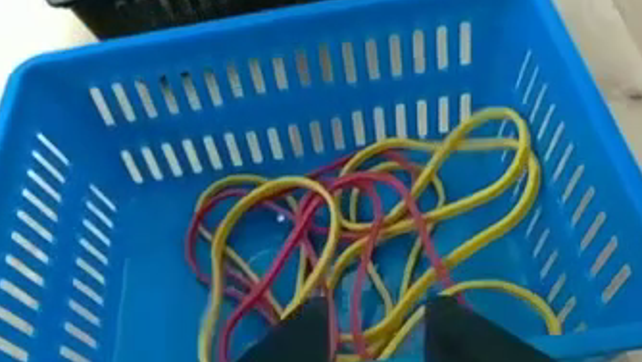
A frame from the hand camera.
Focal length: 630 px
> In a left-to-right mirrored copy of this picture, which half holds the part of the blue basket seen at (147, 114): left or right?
Right.
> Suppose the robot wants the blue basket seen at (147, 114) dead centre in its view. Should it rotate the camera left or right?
Left.
